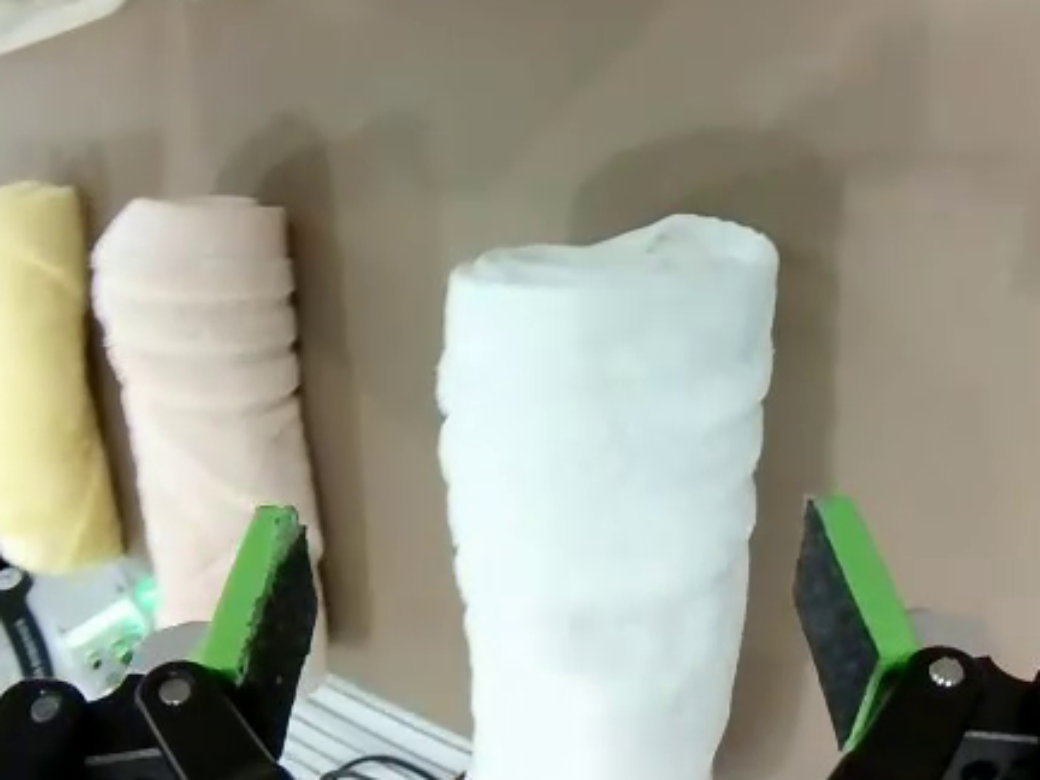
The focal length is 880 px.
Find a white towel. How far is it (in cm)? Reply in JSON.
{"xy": [607, 482], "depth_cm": 20.7}
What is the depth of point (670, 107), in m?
0.249
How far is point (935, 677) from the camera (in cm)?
9.3
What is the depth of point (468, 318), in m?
0.213
